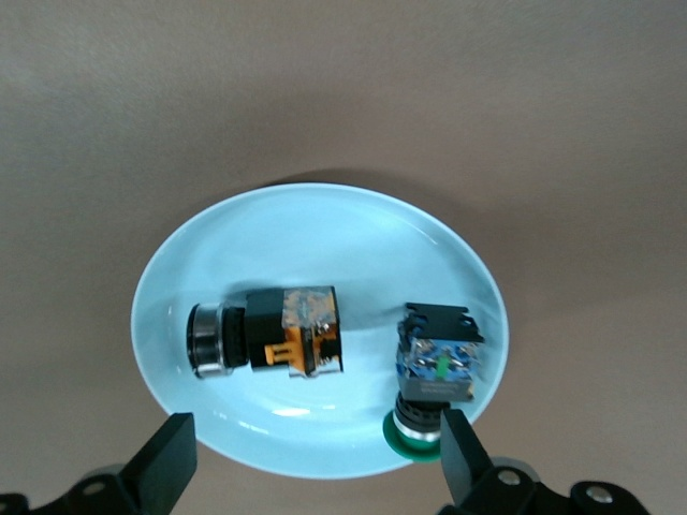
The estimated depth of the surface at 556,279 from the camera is 205 millimetres.
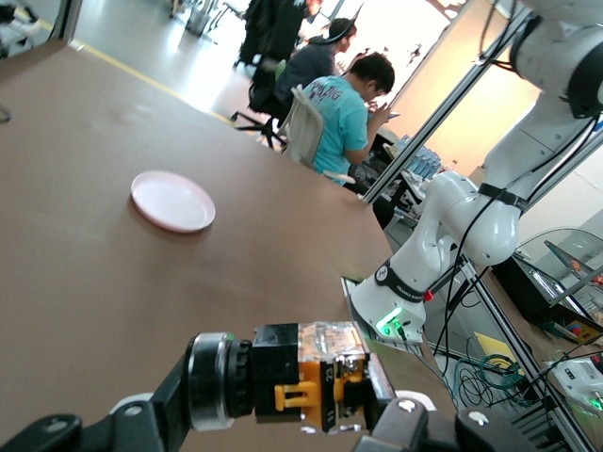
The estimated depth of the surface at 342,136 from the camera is 2007 millimetres.
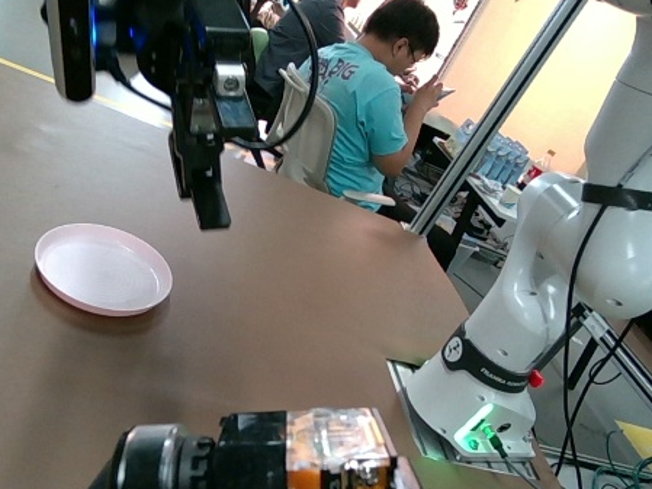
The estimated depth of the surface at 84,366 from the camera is 645 millimetres.
